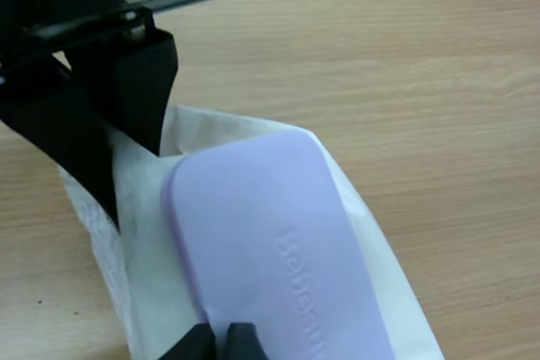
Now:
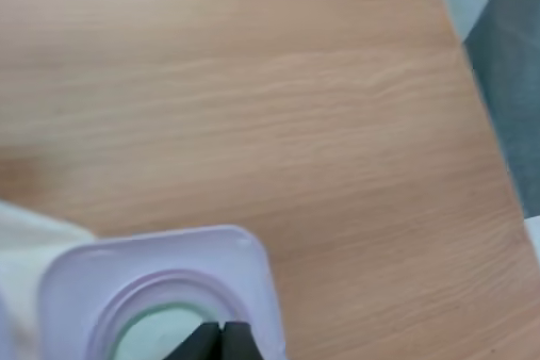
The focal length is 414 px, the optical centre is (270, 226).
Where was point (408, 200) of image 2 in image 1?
[526, 191]
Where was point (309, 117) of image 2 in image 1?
[446, 113]
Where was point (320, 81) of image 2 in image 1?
[456, 82]
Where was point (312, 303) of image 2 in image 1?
[440, 267]
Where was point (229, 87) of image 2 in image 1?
[383, 85]
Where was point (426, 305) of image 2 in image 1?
[536, 282]
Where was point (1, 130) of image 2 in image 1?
[218, 110]
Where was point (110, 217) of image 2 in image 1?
hidden
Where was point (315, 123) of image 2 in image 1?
[451, 118]
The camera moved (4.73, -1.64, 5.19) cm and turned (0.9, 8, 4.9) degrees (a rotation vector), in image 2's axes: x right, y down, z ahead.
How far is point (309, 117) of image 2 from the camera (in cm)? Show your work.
Match in image 1: (446, 113)
Lens distortion: small
With the camera's turn undone = (446, 113) rotated by (-0.9, -8, -4.9) degrees = (371, 113)
Shift in x = 371 - 309 = 62 px
Pixels from centre = 371 - 270 = 101 px
Depth = (focal length × move right - pixels from centre × move ahead) / shift = (414 × 4.73 - 101 × 5.19) / 62 = (1958.22 - 524.19) / 62 = 1434.03 / 62 = 23.1 cm
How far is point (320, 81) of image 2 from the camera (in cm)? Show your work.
Match in image 1: (456, 82)
Lens distortion: small
With the camera's turn undone = (456, 82) rotated by (-0.9, -8, -4.9) degrees = (378, 84)
Shift in x = 378 - 320 = 58 px
Pixels from centre = 378 - 270 = 108 px
Depth = (focal length × move right - pixels from centre × move ahead) / shift = (414 × 4.73 - 108 × 5.19) / 58 = (1958.22 - 560.52) / 58 = 1397.7 / 58 = 24.1 cm
